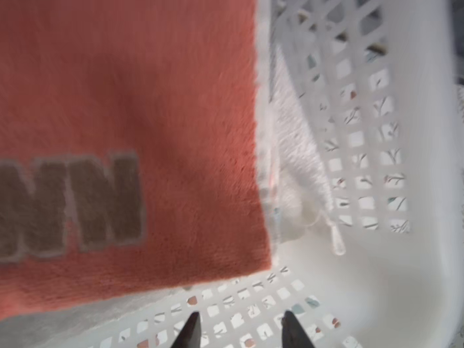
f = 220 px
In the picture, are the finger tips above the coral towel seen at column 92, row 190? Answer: no
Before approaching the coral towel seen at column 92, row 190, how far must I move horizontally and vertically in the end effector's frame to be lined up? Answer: left 5.8 cm and up 5.1 cm
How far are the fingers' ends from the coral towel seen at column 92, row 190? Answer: 7.9 cm
